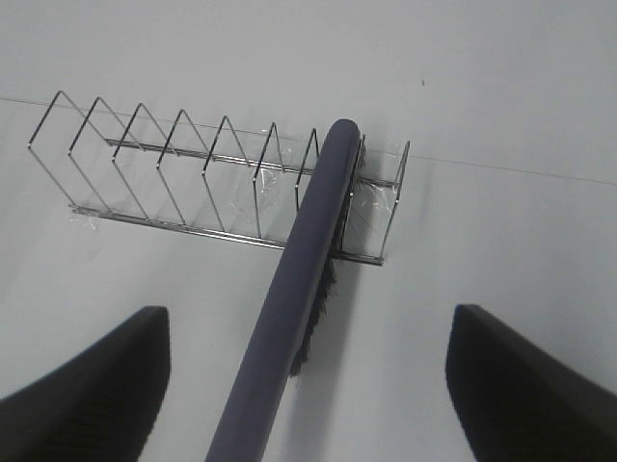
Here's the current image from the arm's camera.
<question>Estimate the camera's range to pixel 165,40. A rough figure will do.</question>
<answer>around 56 cm</answer>
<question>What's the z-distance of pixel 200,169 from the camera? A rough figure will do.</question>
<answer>around 49 cm</answer>
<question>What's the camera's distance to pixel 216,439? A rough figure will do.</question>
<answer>around 26 cm</answer>
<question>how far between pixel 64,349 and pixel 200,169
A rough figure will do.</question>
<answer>around 20 cm</answer>
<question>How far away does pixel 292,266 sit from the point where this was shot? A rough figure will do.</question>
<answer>around 32 cm</answer>
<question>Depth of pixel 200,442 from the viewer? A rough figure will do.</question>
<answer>around 38 cm</answer>
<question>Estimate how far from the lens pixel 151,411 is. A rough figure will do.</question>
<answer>around 11 cm</answer>
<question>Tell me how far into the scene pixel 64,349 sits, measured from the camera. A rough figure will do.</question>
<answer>around 41 cm</answer>
